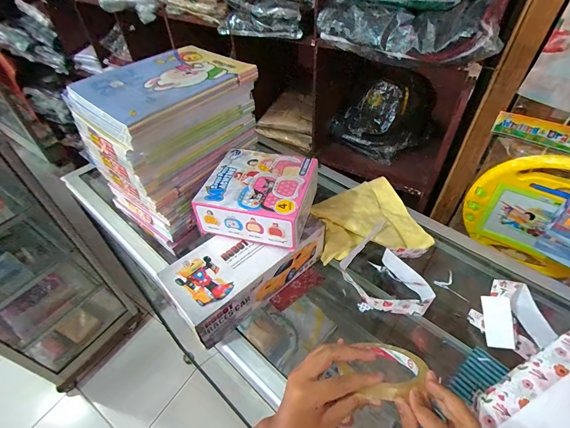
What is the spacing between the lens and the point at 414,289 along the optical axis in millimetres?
429

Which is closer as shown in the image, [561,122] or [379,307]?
[379,307]

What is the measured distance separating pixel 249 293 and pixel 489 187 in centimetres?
56.5

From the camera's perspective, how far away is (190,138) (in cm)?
42.2

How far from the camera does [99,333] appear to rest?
1243mm

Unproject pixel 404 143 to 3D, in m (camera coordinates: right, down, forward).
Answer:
(0.343, -0.202, 0.877)

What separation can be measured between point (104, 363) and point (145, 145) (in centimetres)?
136.3

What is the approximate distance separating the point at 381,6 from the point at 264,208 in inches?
18.82

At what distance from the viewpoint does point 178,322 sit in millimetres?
1505

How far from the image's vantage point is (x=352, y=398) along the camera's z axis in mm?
305

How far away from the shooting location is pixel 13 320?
0.950 metres

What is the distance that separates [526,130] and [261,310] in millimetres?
594

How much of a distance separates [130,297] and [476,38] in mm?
1440

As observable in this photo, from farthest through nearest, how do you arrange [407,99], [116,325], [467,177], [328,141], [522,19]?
[116,325] > [328,141] > [407,99] > [467,177] > [522,19]

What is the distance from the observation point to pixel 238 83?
44.0 cm

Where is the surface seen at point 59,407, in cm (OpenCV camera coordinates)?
(-89.9, 76.8, 121.9)

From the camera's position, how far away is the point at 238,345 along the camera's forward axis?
405 millimetres

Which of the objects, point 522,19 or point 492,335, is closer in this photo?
point 492,335

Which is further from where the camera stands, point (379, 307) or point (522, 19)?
point (522, 19)

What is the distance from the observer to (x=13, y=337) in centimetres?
96.1

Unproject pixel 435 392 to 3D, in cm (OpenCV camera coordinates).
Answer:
(14.0, 16.6, 28.4)

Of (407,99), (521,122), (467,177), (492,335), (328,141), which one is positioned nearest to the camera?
(492,335)

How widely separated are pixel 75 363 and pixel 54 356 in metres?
0.076
